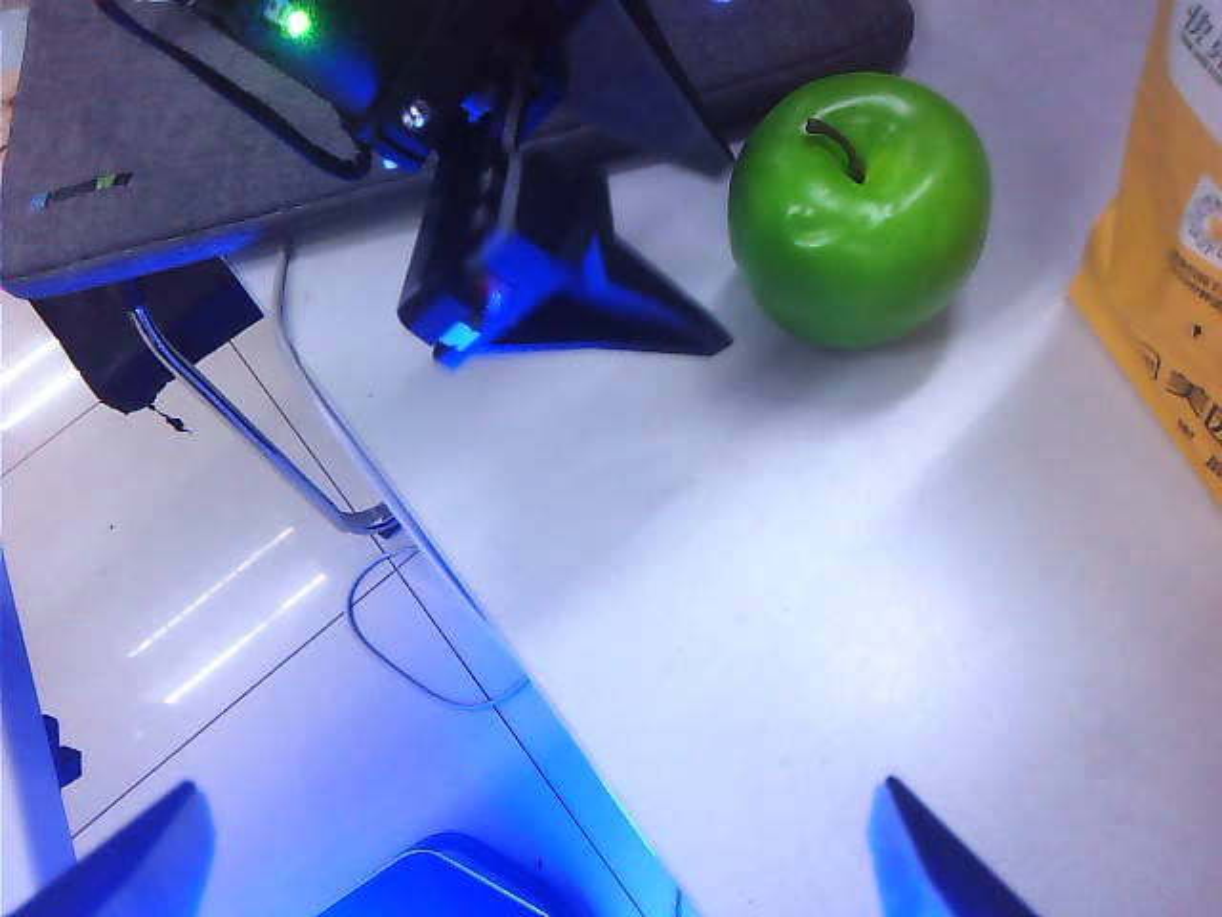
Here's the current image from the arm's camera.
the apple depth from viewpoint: 0.248 m
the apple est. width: 0.076 m
